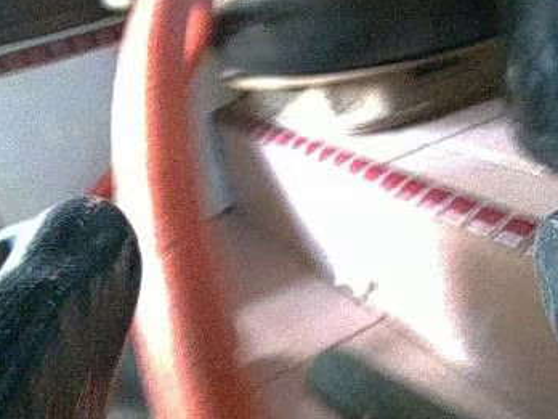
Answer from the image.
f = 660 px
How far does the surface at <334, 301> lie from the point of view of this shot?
Looks like 44.7 cm.
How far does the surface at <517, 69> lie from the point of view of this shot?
Looks like 30.5 cm.
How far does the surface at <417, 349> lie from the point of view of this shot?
Looks like 37.6 cm.
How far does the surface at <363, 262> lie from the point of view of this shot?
Looks like 40.5 cm.
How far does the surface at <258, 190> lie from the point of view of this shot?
Looks like 52.2 cm.
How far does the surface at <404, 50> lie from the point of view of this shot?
Looks like 41.1 cm.
